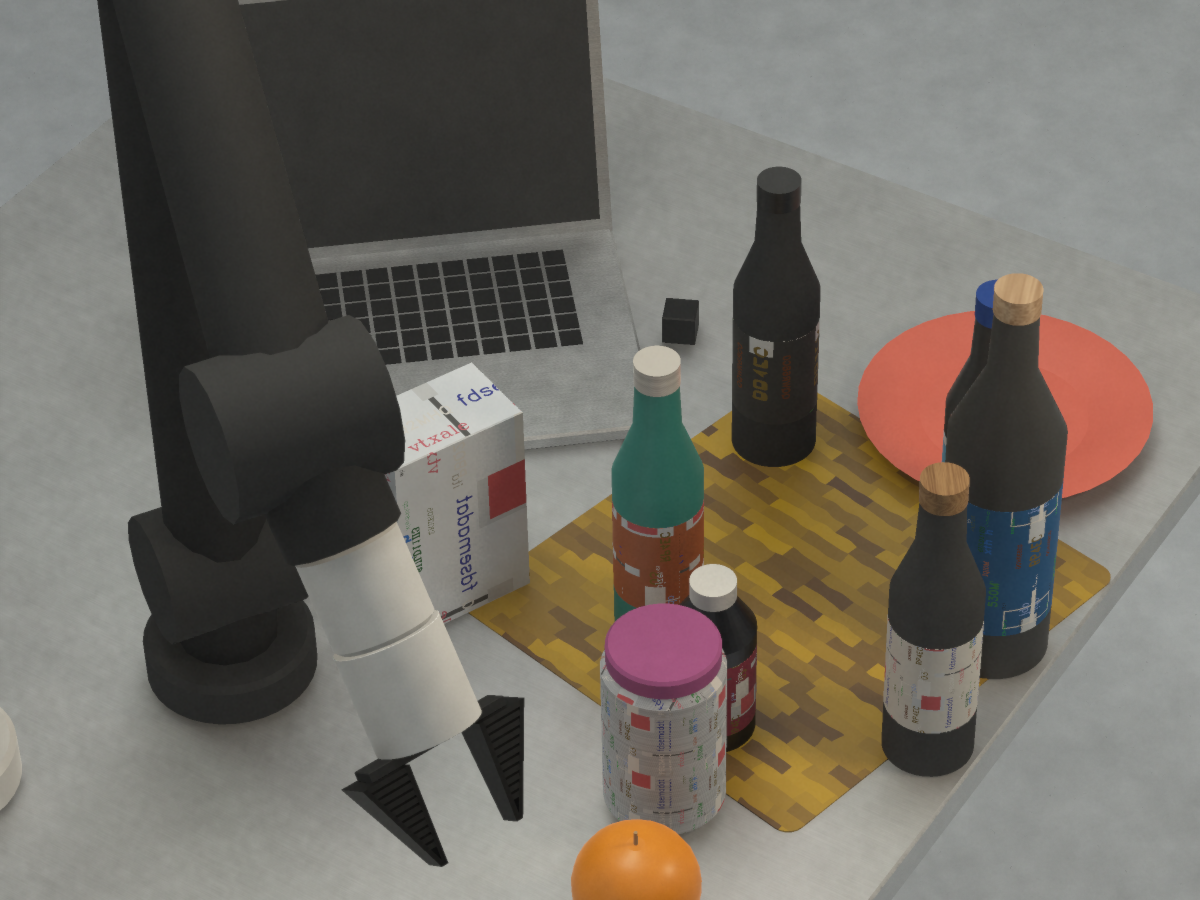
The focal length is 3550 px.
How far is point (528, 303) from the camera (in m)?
2.62
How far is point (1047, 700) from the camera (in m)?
3.35
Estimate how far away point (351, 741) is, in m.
2.31
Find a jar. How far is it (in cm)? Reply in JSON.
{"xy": [664, 717], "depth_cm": 216.2}
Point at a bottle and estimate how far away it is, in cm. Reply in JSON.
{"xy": [776, 332], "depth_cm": 241.7}
